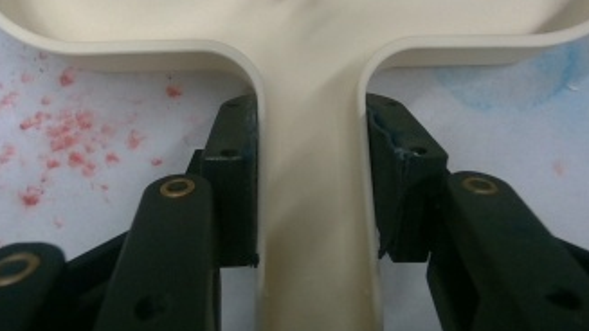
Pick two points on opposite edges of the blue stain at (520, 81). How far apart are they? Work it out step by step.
Physical span ≈ 4.0 cm
Edges: (453, 94), (584, 70)
Apparent span = √((584 - 453)² + (94 - 70)²) = 133 px
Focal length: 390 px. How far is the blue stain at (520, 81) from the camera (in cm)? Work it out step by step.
Depth = focal length × physical span / apparent span = 390 × 4.0 / 133 = 11.7 cm
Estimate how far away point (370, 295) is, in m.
0.090
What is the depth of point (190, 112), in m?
0.114
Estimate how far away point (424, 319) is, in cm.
10.4
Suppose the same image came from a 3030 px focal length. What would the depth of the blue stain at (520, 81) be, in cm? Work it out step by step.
Depth = focal length × physical span / apparent span = 3030 × 4.0 / 133 = 91.1 cm
